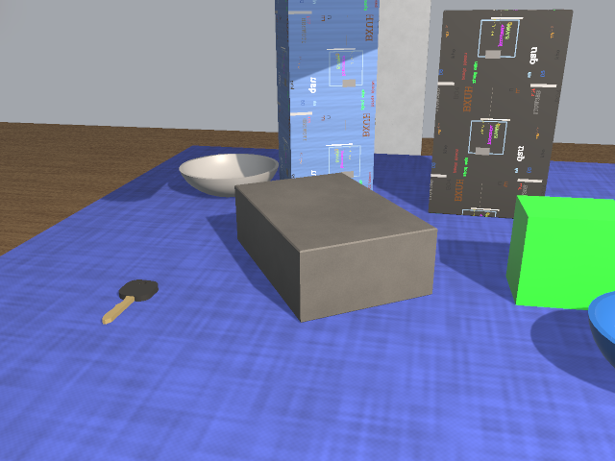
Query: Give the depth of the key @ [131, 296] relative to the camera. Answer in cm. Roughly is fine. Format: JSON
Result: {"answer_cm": 36}
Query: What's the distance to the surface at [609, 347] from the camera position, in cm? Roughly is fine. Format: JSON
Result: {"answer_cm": 26}
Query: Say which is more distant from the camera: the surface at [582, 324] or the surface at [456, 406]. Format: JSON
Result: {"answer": "surface at [582, 324]"}
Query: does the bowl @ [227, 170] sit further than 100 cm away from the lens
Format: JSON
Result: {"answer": false}
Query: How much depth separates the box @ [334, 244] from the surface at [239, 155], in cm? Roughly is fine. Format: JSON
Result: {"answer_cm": 28}
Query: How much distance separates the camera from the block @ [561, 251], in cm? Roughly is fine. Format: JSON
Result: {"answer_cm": 33}
